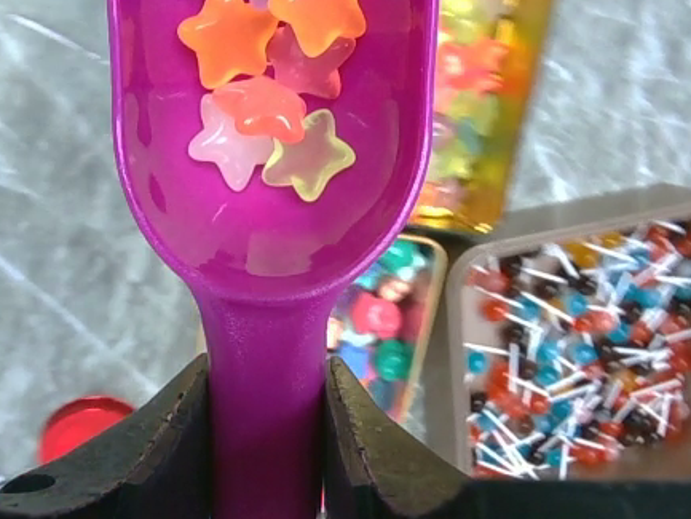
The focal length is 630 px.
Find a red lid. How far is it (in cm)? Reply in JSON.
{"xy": [82, 419], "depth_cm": 34.7}
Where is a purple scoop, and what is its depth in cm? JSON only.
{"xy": [267, 259], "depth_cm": 11.1}
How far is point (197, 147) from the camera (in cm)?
11.3
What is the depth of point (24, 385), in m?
0.349
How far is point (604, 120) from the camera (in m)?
0.366
